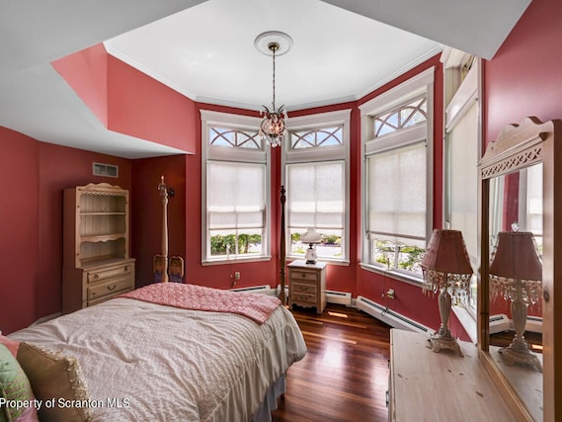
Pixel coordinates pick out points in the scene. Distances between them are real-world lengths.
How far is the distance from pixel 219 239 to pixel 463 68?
3.61m

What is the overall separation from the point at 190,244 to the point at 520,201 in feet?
12.0

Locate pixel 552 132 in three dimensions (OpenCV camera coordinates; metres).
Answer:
(0.73, -0.21, 0.71)

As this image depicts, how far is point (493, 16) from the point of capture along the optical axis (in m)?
1.09

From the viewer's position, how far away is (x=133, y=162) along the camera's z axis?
13.5ft

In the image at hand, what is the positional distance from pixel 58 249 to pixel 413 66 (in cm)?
492

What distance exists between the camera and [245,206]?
4158 millimetres

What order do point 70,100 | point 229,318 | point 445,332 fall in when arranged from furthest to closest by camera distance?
point 70,100 → point 229,318 → point 445,332

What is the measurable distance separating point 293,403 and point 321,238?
219 centimetres

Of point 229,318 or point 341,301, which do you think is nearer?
point 229,318

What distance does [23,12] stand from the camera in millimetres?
1174

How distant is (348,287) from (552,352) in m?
3.30

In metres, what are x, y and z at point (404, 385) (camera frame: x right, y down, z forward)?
(0.52, 0.74, 1.10)

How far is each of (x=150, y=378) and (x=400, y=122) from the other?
142 inches

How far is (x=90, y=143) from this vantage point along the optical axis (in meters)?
3.19

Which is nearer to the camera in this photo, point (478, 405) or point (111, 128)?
point (478, 405)

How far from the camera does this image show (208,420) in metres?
1.15

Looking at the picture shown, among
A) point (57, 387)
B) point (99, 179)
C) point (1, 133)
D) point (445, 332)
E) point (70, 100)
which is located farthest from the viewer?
point (99, 179)

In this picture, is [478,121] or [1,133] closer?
[478,121]

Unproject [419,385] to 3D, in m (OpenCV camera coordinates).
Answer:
(0.58, 0.74, 1.10)

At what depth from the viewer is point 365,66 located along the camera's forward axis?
3057 millimetres

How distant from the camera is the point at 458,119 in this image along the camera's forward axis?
6.94 feet

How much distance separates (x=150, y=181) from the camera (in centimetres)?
401
